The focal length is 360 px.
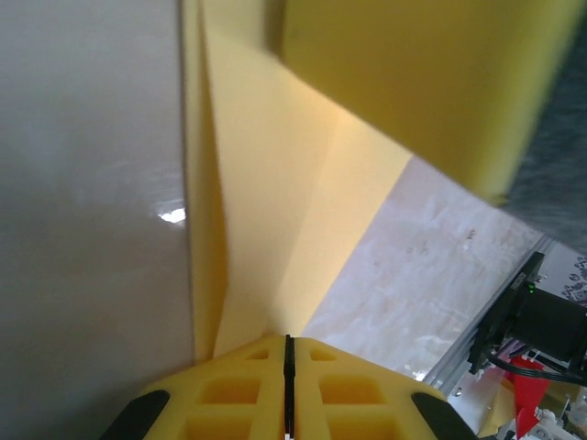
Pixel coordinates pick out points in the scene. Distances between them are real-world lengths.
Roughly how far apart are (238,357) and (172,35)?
62mm

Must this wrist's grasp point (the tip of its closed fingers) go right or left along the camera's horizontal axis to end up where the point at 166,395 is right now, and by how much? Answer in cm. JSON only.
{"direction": "left", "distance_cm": 2.2}

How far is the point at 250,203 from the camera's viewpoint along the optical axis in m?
0.074

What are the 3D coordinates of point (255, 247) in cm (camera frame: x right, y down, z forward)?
(-0.7, 0.5, 7.9)

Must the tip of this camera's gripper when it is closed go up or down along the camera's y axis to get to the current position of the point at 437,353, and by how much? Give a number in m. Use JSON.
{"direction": "down", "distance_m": 0.056}

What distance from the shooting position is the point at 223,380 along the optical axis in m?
0.072

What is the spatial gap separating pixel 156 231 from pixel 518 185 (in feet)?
0.174

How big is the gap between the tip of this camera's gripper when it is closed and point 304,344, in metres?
0.012

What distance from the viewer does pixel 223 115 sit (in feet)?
0.202

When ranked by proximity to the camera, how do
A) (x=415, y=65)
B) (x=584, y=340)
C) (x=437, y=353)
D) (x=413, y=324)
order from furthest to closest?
1. (x=584, y=340)
2. (x=437, y=353)
3. (x=413, y=324)
4. (x=415, y=65)

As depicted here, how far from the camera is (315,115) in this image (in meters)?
0.077

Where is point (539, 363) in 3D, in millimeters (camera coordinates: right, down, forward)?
(269, 150, 381)

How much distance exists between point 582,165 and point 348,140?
53 millimetres

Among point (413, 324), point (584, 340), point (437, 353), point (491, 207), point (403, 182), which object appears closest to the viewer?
point (403, 182)

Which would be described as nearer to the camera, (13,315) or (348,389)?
(13,315)

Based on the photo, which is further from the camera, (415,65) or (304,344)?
(304,344)

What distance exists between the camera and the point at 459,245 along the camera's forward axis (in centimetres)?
19.3

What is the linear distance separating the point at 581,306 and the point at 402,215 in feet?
1.184

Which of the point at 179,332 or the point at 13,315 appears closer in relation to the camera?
the point at 13,315

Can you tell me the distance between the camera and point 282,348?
8.2 centimetres

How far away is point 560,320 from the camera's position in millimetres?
357

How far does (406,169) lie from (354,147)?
0.034 metres

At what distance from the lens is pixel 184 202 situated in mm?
62

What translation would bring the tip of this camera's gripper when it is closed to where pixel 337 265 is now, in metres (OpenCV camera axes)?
(0.014, -0.022, 0.013)

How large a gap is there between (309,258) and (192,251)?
37 mm

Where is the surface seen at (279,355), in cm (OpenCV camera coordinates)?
(-0.2, 2.9, 7.9)

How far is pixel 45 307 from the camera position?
5.2 centimetres
